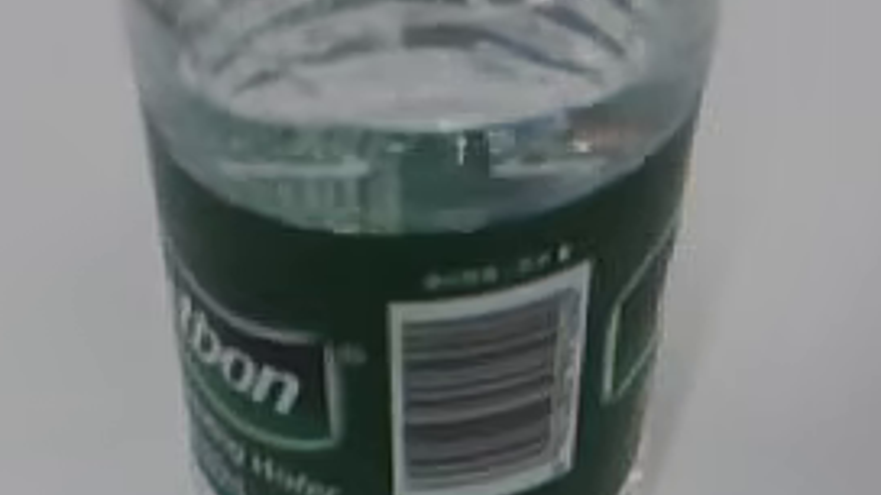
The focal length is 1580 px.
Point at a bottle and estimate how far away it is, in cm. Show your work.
Pixel: (416, 360)
Opposite edges: (160, 210), (678, 210)
Size in pixels = 678 − 160 = 518 px
True size ≈ 5.4 cm
Depth = focal length × true size / size in pixels = 1580 × 5.4 / 518 = 16.5 cm
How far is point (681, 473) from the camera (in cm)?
23.3
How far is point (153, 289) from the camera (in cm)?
26.7
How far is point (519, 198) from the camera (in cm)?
14.9
